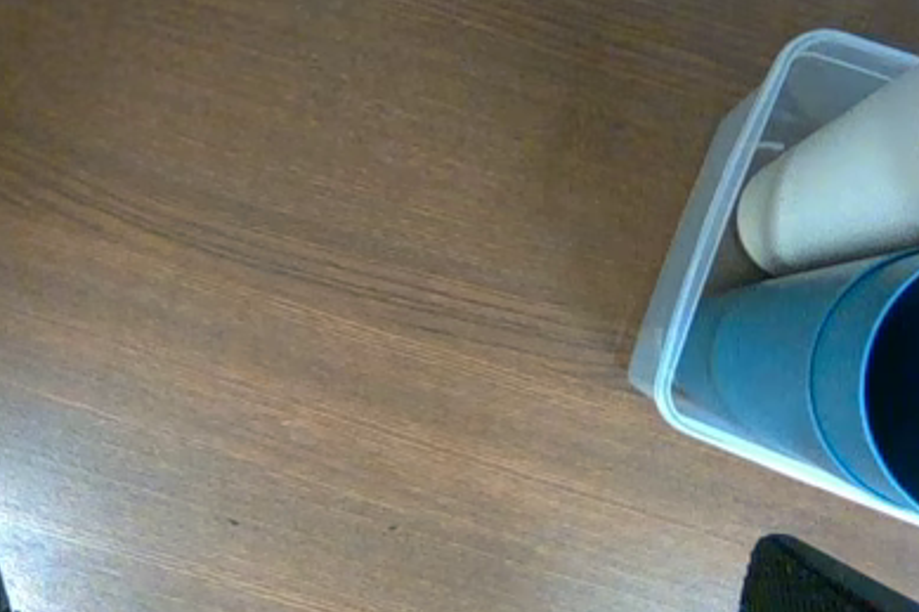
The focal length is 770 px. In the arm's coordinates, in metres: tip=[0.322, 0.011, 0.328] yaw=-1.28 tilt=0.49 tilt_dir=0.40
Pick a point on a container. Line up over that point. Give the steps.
Container: at (837, 67)
Spot straight below the gripper: (415, 387)
Gap right in the picture ~ 0.182 m
Gap up in the picture ~ 0.148 m
Picture right, in the arm's axes = (cos(yaw), sin(yaw)) = (cos(-1.28), sin(-1.28)) = (0.287, -0.958)
Picture up, in the arm's axes = (-sin(yaw), cos(yaw)) = (0.958, 0.287)
Move = gap right * picture right + gap up * picture up = 0.182 * (0.287, -0.958) + 0.148 * (0.958, 0.287) = (0.194, -0.132) m
Target = tip + move = (0.322, 0.011) + (0.194, -0.132) = (0.516, -0.121) m
Length of the move = sqrt(0.194**2 + (-0.132)**2) = 0.235 m
Lined up before the move (within 0.02 m)? 0.235 >= 0.02, so no
